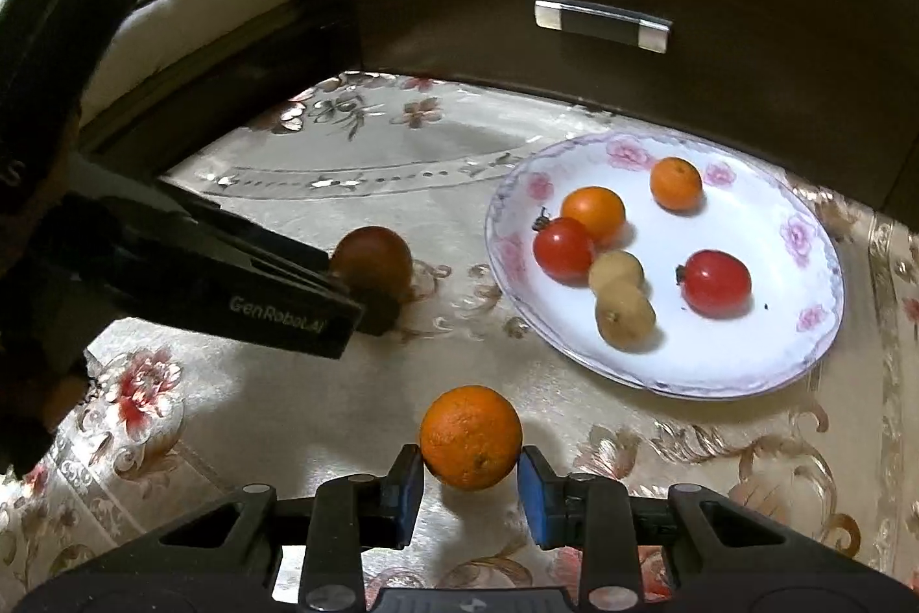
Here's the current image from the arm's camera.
Q1. Hey, can you tell me whether the orange seen at column 471, row 434 is closer to the camera or farther from it than the white flowered plate seen at column 752, row 218?
A1. closer

Q2. Judging by depth from the camera, is the metal handle closer or farther than the orange seen at column 471, row 434?
A2. farther

Q3. Which side of the image should the metal handle move toward to become horizontally centred?
A3. left

